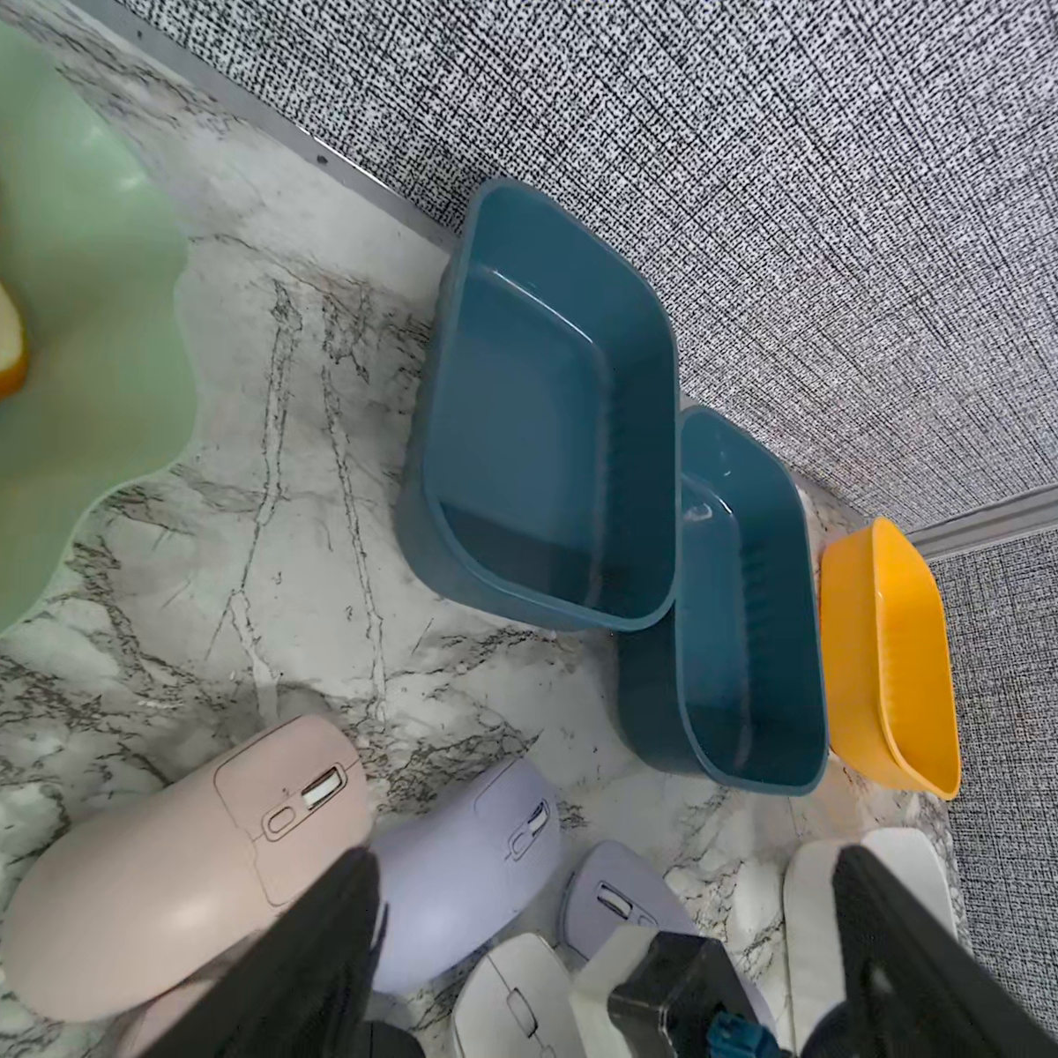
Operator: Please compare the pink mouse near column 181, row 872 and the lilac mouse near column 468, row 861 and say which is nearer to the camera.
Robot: pink mouse
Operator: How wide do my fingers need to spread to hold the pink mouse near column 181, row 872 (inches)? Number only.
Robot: 2.1
